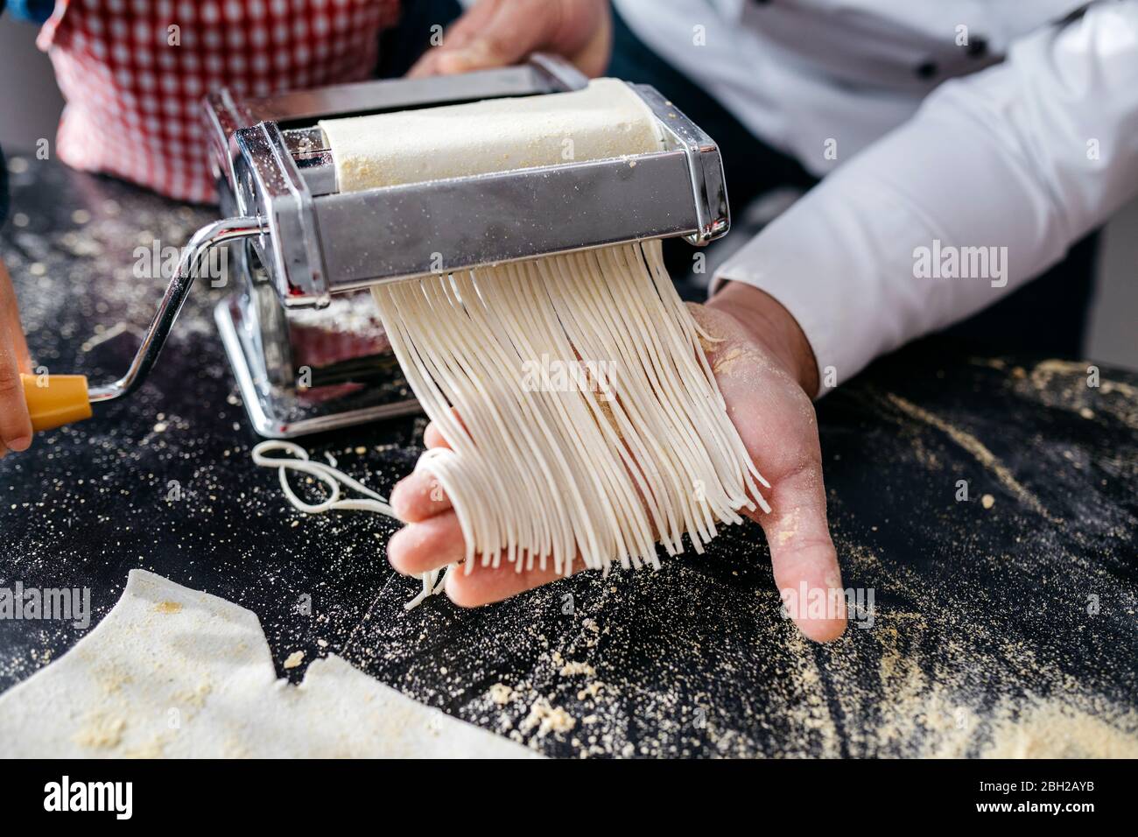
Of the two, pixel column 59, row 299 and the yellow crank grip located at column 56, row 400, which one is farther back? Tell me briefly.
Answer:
Pixel column 59, row 299 sits farther back.
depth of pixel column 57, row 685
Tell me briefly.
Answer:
It's 54.9 cm away.
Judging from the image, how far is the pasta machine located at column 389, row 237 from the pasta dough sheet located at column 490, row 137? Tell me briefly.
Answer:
I'd say 7.7 cm.
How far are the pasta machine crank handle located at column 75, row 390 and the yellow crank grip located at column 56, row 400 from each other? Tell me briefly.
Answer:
I get 1.0 cm.
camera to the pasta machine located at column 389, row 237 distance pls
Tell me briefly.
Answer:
Approximately 55.3 cm.
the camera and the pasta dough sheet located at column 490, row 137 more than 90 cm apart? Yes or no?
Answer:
no
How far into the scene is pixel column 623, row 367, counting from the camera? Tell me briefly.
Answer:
Looks like 62.1 cm.
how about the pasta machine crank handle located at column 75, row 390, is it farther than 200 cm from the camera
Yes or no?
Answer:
no
